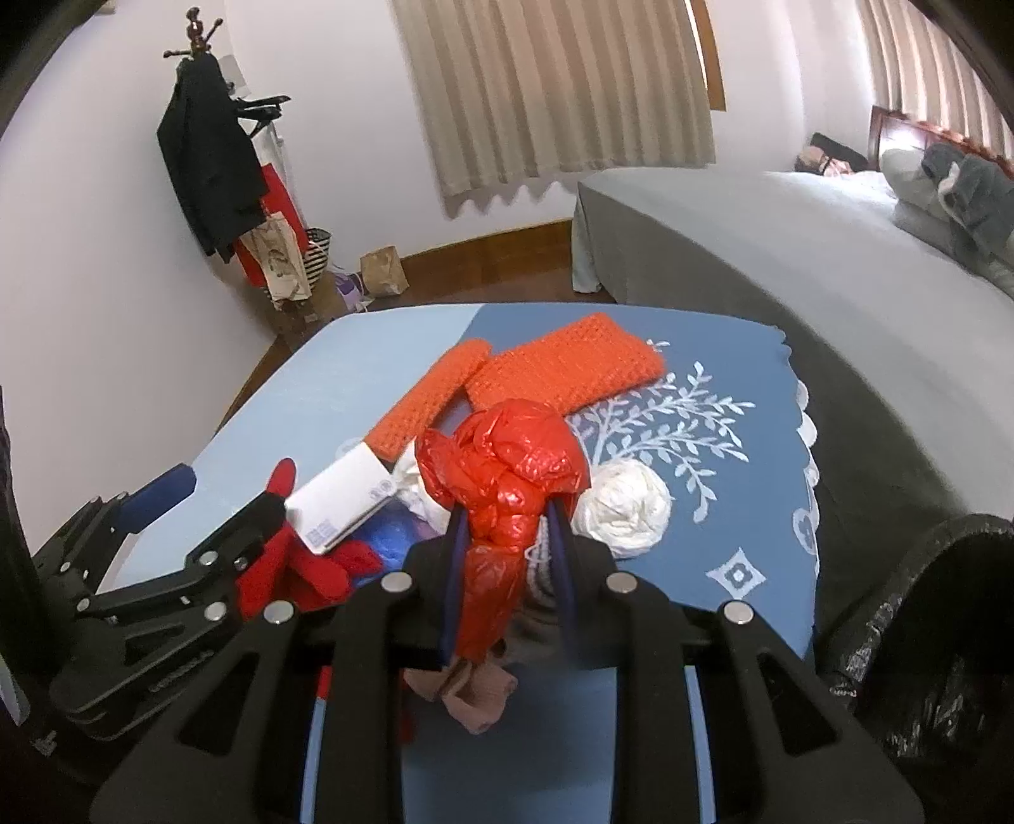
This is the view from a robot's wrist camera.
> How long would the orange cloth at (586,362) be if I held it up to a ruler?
Approx. 0.146 m
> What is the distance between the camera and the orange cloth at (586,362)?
Approx. 0.299 m
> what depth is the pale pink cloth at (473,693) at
Approx. 0.131 m
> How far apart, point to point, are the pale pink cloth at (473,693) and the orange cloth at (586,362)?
Approx. 0.242 m
